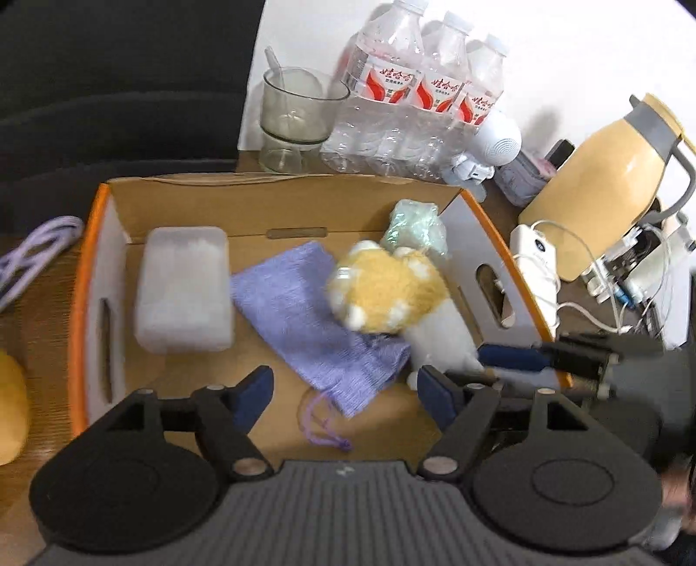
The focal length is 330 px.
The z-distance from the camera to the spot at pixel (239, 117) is 0.204 metres.
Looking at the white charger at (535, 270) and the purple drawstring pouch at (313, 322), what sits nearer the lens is the purple drawstring pouch.
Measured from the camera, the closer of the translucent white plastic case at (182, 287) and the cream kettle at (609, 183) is the translucent white plastic case.
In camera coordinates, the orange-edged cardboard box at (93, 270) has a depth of 0.146 metres.
